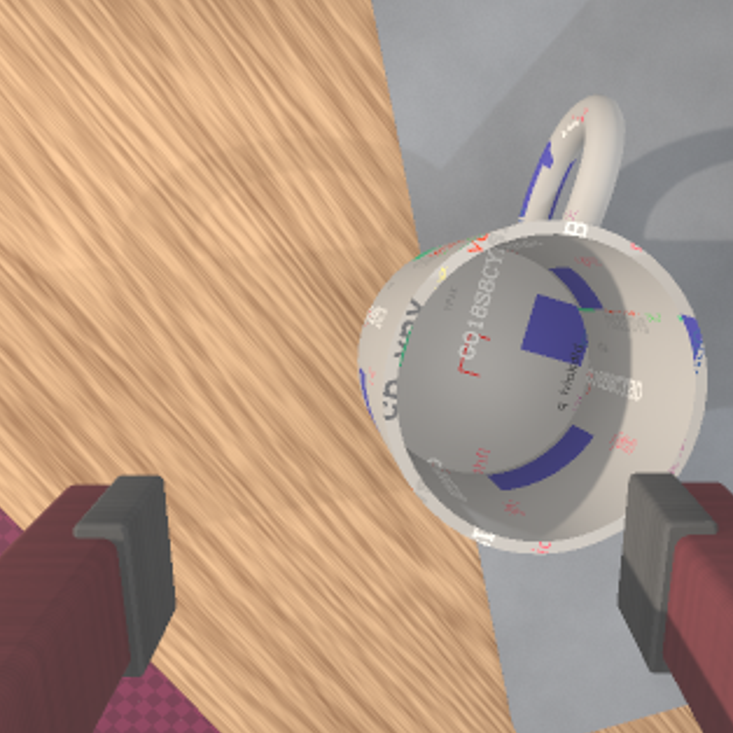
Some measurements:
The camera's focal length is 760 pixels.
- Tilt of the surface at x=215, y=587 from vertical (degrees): 90°
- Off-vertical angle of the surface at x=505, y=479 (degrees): 2°
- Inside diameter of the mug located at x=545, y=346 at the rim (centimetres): 7.6 centimeters
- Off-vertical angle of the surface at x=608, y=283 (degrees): 0°
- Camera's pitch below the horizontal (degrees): 82°
